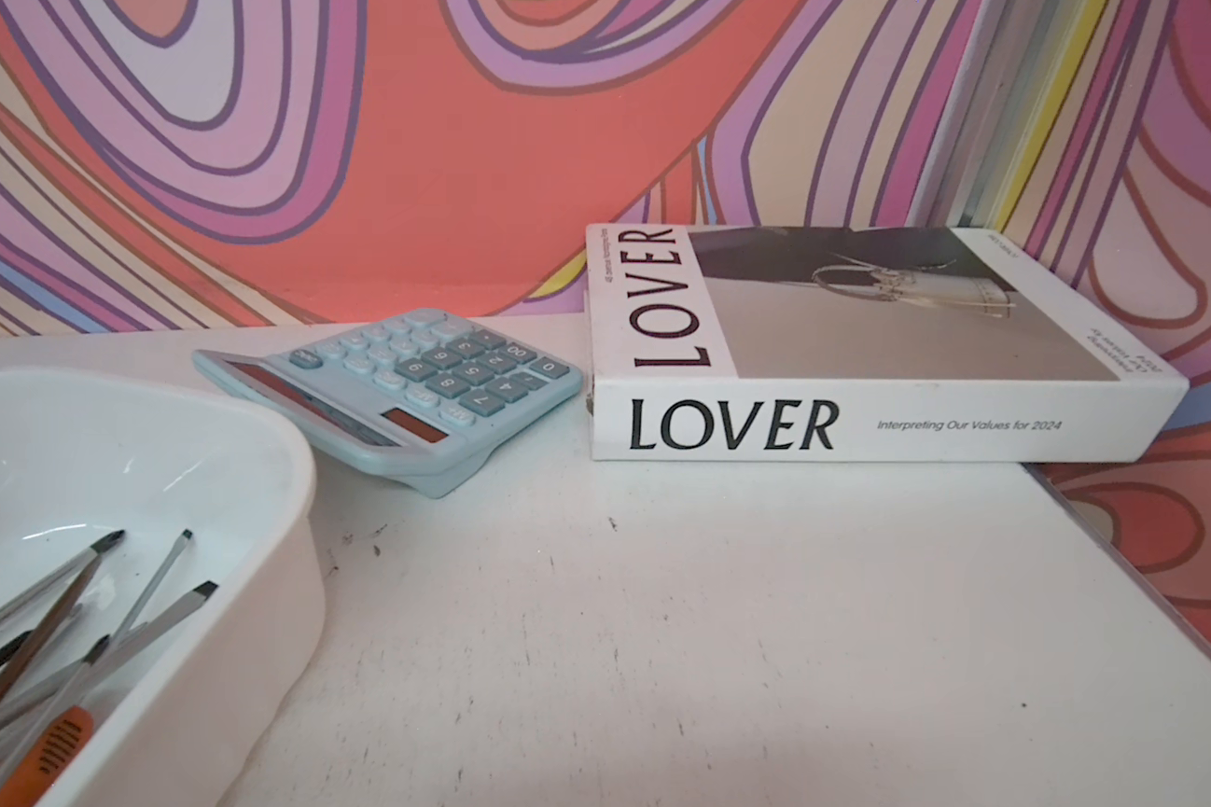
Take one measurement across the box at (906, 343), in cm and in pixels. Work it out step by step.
Real span ≈ 27.0 cm
Opposite edges: (591, 341), (1145, 346)
Span in the image = √((1145 − 591)² + (346 − 341)²) = 554 px
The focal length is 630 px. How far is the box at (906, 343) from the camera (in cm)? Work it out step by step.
Distance from the camera = focal length × real span / span in the image = 630 × 27.0 / 554 = 30.7 cm
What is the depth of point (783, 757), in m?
0.193
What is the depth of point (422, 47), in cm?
34.8
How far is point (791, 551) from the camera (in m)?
0.255
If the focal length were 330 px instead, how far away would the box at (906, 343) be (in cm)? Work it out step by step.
Distance from the camera = focal length × real span / span in the image = 330 × 27.0 / 554 = 16.1 cm
